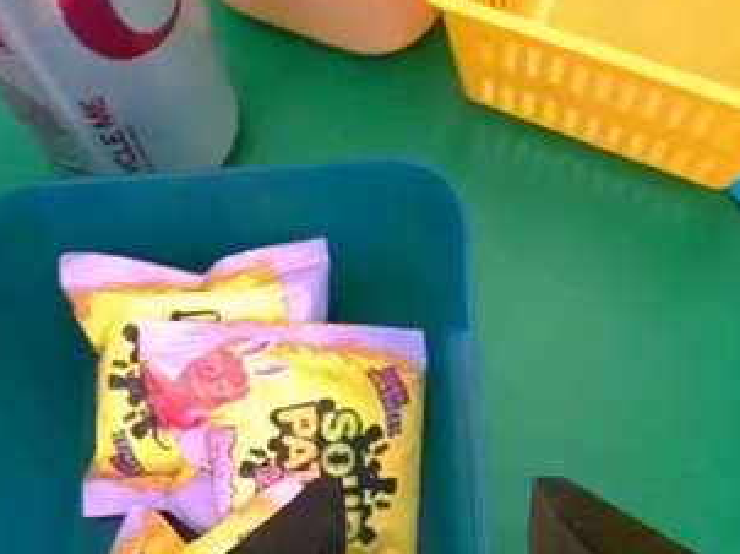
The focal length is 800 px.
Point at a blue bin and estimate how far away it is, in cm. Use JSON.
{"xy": [11, 550], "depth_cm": 20.2}
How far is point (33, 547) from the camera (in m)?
0.21
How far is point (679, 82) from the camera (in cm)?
19.9
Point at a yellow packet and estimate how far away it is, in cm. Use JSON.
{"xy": [292, 403], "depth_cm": 20.4}
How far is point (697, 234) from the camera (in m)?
0.25
